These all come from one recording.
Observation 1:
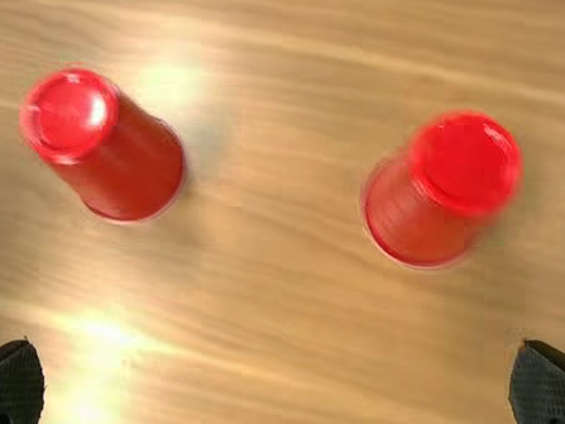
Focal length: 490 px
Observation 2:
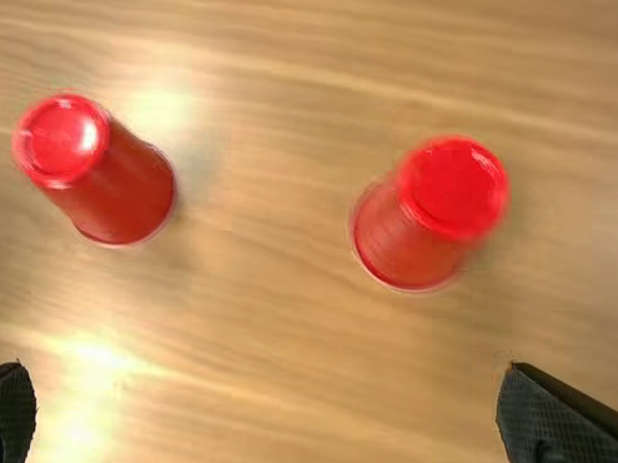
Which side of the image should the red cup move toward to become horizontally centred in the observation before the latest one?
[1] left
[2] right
[2] right
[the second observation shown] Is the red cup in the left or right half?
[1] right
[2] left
[2] left
